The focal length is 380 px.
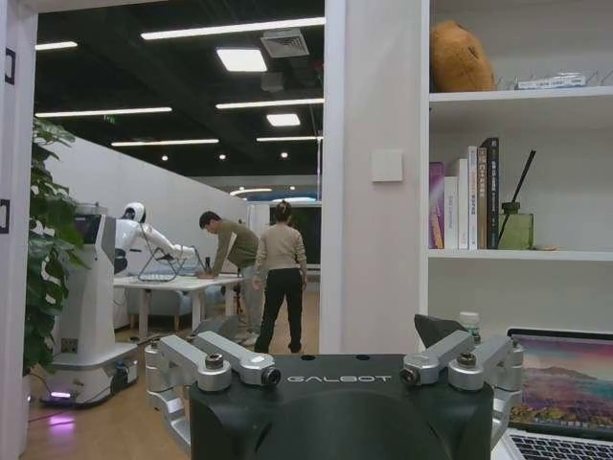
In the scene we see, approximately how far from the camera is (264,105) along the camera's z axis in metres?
6.798

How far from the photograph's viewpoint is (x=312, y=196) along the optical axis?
6.688 m

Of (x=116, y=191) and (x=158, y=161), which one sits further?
(x=158, y=161)

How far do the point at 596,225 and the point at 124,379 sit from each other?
286.3 centimetres

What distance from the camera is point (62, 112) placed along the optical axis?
6.627 meters

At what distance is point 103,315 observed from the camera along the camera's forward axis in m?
2.533

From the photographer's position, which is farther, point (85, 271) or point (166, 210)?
point (166, 210)

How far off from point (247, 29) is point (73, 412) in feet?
12.688

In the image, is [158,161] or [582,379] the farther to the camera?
[158,161]

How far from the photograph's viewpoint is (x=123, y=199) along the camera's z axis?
4.401 meters

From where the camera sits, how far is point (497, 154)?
85.8cm

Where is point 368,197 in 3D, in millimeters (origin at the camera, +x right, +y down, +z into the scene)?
(180, -105, 1098)

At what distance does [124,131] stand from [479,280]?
771.7 cm

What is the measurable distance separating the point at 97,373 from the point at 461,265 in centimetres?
239.3

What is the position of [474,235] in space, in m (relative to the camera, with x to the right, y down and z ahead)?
(0.385, 0.003, 0.858)

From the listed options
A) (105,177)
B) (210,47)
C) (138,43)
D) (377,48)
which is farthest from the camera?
(210,47)

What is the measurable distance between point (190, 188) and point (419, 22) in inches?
204.16

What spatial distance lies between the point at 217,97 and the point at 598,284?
20.772 ft

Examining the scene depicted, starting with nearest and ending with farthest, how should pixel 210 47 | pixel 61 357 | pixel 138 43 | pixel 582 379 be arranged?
pixel 582 379 → pixel 61 357 → pixel 138 43 → pixel 210 47

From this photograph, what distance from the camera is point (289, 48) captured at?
4.550 metres

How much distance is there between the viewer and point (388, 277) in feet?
3.537

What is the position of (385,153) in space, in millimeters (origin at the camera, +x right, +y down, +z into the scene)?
(228, -231, 1086)

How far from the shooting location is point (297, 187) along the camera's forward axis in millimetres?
6872
